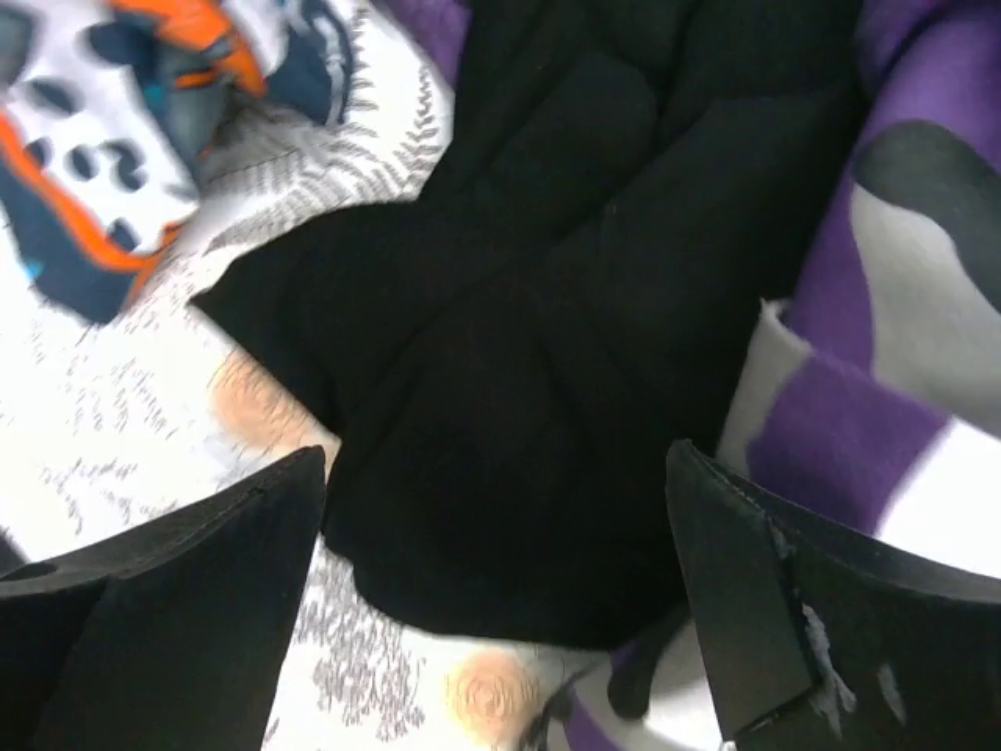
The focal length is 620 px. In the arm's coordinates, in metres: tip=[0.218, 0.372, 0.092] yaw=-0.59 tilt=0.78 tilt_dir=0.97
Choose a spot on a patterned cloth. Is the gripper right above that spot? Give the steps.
Patterned cloth: at (71, 176)
Going straight down, the gripper lands at: (495, 414)
Error right in the picture ~ -0.127 m
Error up in the picture ~ 0.076 m
Picture right, in the arm's axes = (cos(yaw), sin(yaw)) = (cos(-0.59), sin(-0.59)) = (0.831, -0.556)
Picture up, in the arm's axes = (-sin(yaw), cos(yaw)) = (0.556, 0.831)
Move = error right * picture right + error up * picture up = -0.127 * (0.831, -0.556) + 0.076 * (0.556, 0.831) = (-0.063, 0.134) m
Goal = tip + move = (0.218, 0.372) + (-0.063, 0.134) = (0.155, 0.506) m
Length of the move = sqrt((-0.063)**2 + 0.134**2) = 0.148 m
Lined up (within 0.02 m)? 0.148 >= 0.02, so no
